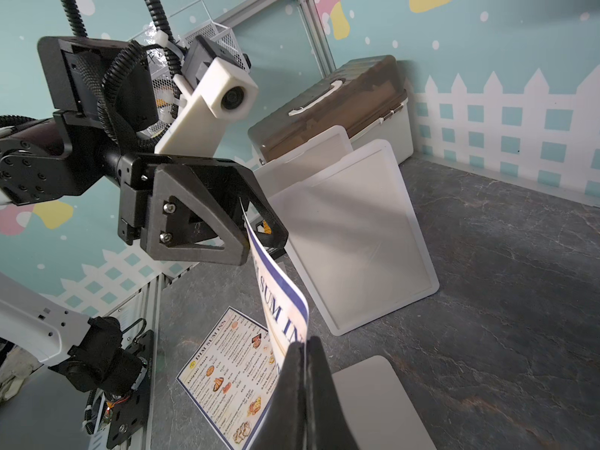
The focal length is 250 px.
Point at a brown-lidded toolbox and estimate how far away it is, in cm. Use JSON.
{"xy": [359, 94], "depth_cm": 50.3}
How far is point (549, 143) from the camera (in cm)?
39.2
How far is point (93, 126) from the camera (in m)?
0.214
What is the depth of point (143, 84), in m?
0.215
